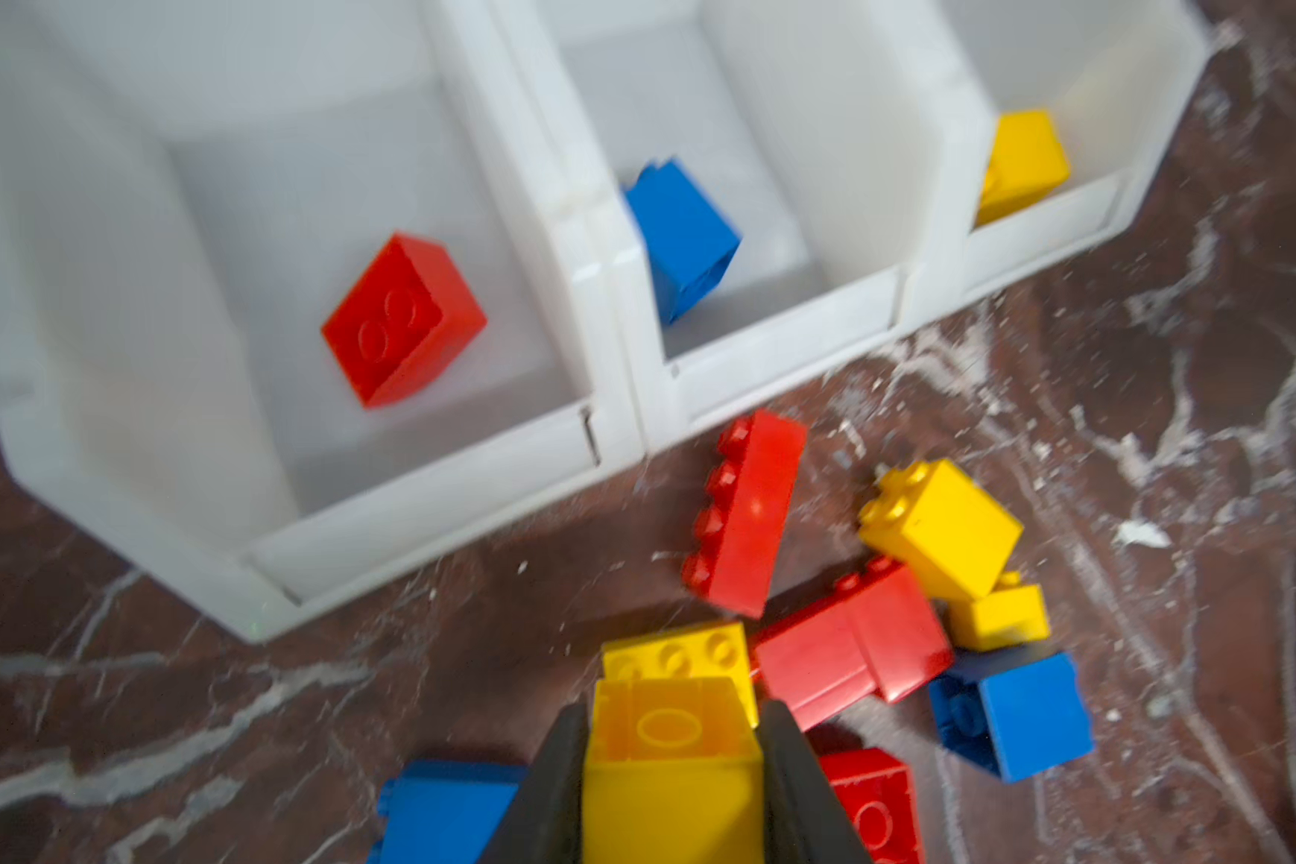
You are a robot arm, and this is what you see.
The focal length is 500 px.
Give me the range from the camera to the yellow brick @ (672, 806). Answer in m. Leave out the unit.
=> 0.08
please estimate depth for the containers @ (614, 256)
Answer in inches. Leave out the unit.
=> 5
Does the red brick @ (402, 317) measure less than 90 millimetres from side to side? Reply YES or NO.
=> YES
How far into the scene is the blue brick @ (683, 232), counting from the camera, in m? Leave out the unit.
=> 0.18
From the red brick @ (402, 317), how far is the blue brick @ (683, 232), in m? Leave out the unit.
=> 0.10
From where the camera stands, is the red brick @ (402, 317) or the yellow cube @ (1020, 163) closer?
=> red brick
